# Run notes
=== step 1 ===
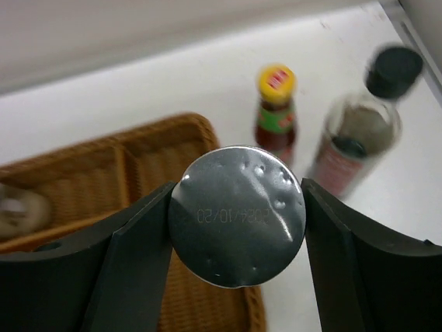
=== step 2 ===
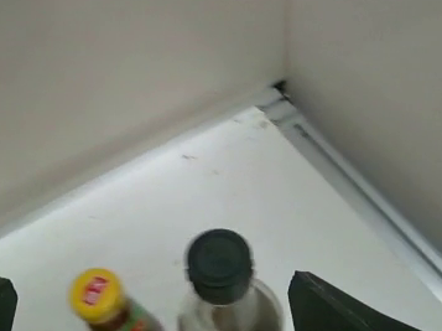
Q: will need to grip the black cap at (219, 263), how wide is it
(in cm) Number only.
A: 2.9
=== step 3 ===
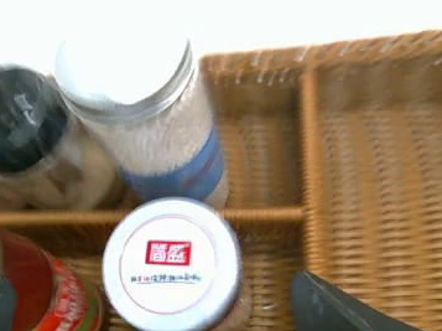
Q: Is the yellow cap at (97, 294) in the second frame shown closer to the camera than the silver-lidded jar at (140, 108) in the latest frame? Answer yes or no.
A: no
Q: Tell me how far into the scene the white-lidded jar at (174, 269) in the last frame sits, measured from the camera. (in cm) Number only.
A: 21.5
